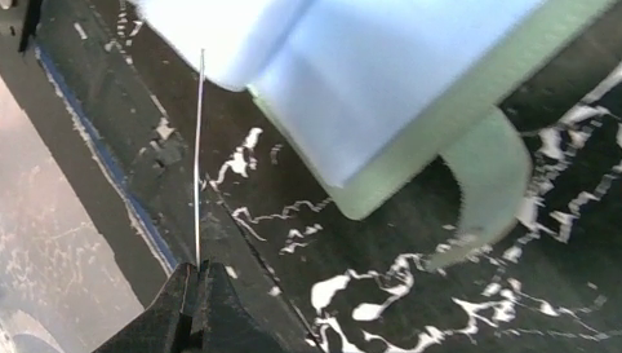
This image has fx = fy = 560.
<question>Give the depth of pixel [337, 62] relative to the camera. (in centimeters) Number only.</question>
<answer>17.7</answer>
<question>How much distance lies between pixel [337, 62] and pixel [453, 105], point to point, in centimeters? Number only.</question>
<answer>3.8</answer>
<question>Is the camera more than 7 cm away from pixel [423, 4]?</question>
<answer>Yes.</answer>
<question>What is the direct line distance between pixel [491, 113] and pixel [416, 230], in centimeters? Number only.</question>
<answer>4.7</answer>
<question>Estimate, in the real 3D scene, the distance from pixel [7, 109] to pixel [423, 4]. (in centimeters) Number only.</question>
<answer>33.7</answer>
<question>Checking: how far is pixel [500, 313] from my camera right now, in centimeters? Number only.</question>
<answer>17.8</answer>
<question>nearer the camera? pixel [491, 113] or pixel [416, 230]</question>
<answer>pixel [491, 113]</answer>
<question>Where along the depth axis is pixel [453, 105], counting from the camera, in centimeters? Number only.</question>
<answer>16.1</answer>
